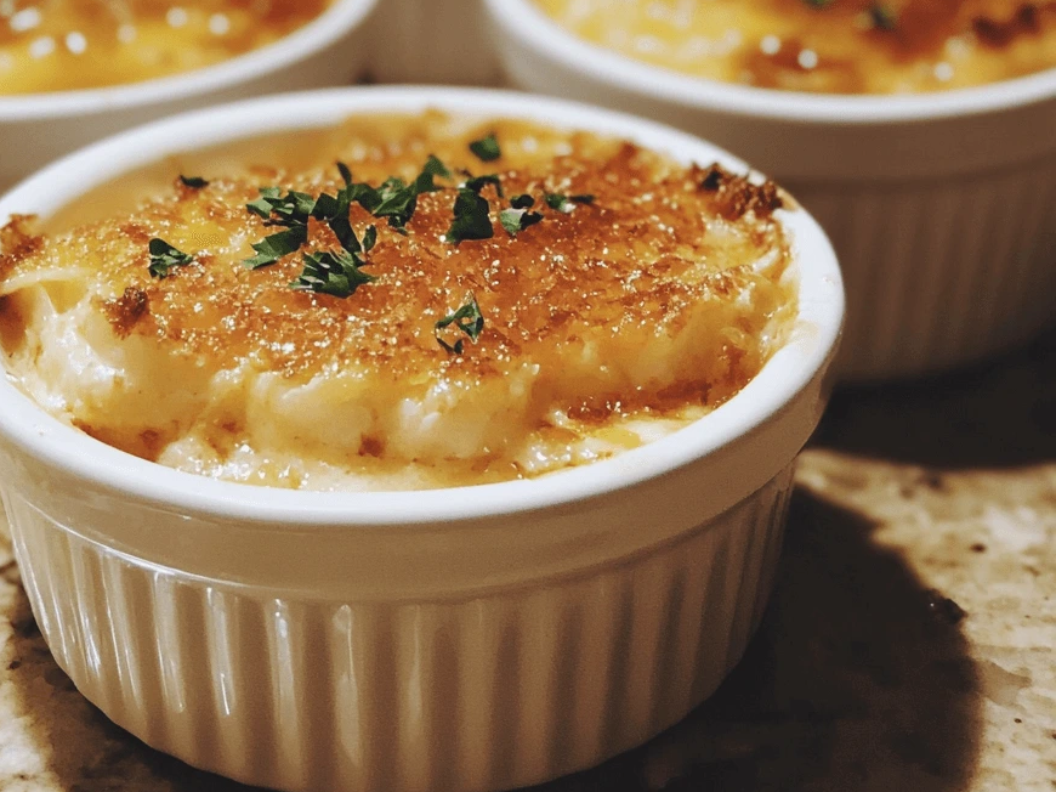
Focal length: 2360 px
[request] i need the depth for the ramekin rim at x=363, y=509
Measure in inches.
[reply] I'd estimate 9.6 in.
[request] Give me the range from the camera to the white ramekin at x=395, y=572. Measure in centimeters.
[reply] About 24.7 cm from the camera.
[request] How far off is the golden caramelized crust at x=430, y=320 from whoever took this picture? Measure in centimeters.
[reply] Estimated at 26.8 cm.
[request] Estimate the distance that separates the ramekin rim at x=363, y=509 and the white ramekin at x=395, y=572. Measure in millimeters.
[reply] Just about 8 mm.
